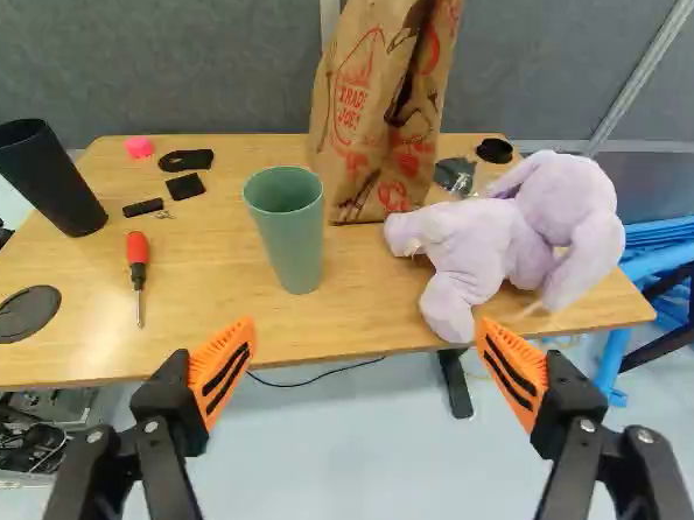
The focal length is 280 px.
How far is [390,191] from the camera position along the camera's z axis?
498 mm

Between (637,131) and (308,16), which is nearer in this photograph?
(308,16)

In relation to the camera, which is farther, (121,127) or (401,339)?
(121,127)

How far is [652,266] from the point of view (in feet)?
2.67

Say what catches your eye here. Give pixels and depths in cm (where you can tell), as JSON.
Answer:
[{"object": "tall black cup", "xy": [47, 181], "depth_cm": 42.7}, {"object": "red-handled screwdriver", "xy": [138, 262], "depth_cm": 44.5}, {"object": "grey partition", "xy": [194, 58], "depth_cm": 65.2}, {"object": "flat black disc", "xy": [23, 315]}, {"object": "brown paper bag", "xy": [373, 106], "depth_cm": 38.0}, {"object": "table", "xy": [367, 328], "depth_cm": 38.9}]

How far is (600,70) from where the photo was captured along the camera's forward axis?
711 millimetres

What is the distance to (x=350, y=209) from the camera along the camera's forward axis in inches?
20.00

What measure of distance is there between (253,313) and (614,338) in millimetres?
1286

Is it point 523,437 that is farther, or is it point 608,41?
point 523,437

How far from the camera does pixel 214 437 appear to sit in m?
0.93

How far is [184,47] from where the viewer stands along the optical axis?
2.079ft

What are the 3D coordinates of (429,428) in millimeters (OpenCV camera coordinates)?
(283, 575, 914)

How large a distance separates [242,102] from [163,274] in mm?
497

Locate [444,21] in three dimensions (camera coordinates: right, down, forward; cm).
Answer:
(10.7, -26.0, 30.1)

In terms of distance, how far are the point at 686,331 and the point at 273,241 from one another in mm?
1221

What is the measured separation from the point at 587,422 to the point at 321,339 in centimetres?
31.0

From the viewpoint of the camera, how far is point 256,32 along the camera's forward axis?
622 millimetres

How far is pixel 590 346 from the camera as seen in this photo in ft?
3.56
